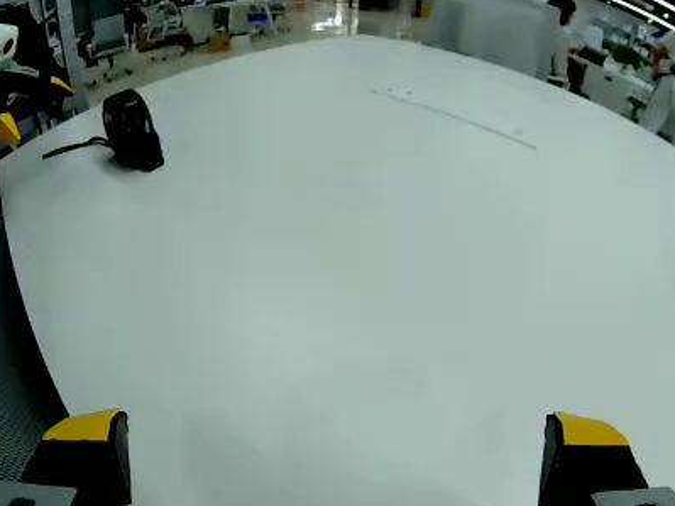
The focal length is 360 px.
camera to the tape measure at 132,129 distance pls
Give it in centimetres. 34.7cm or so.
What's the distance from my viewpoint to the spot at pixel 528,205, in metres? 0.318m, roughly.
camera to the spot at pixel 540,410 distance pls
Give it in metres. The spot at pixel 540,410 sits about 0.176m away.
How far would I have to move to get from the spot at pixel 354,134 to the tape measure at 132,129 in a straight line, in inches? It's about 10.3in.
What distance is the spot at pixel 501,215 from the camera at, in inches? Maybe 12.0in.
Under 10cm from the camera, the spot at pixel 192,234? nope
